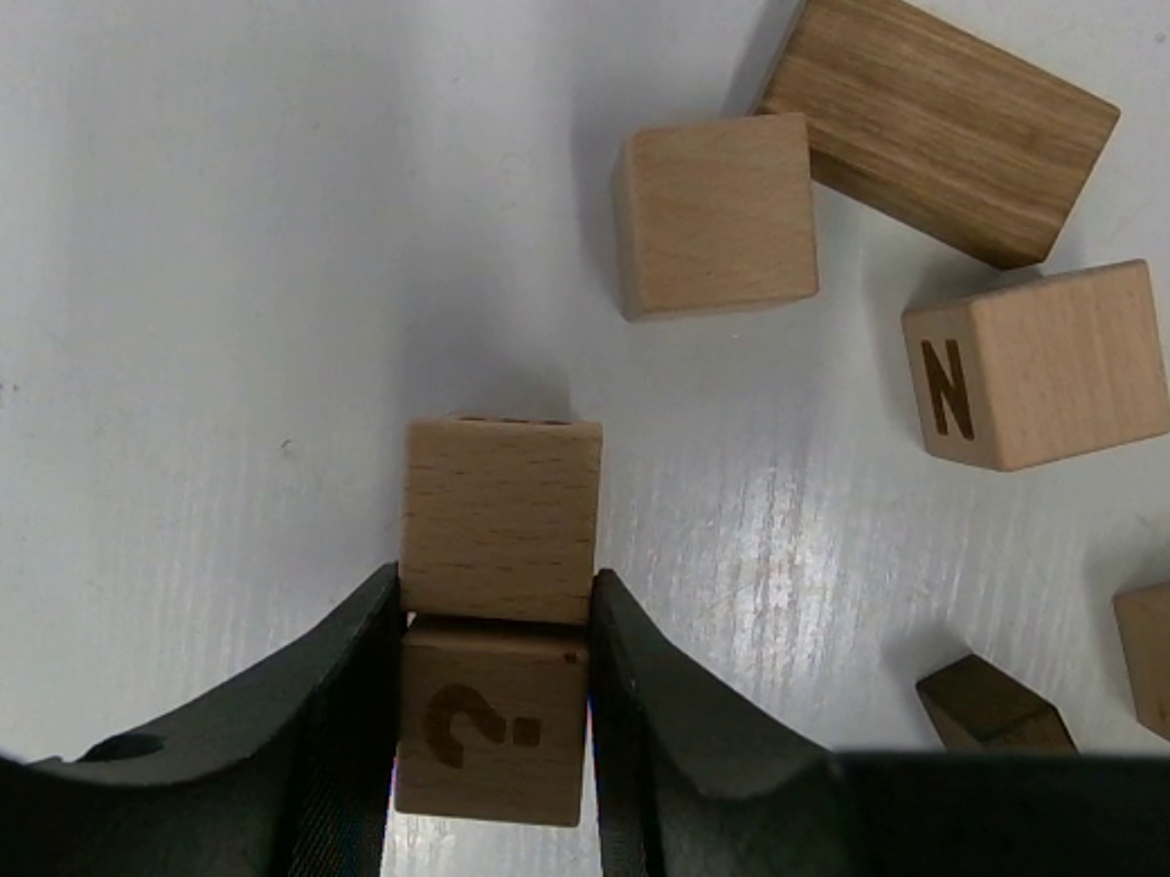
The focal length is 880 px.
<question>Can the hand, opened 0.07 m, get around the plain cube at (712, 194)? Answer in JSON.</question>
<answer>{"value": true}</answer>
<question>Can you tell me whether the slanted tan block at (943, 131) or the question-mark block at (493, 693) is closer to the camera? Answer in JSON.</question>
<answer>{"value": "question-mark block"}</answer>
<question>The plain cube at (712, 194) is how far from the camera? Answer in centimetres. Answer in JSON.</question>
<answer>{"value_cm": 14.2}</answer>
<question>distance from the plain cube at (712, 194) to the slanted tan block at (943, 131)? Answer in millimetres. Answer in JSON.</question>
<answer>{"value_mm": 48}</answer>
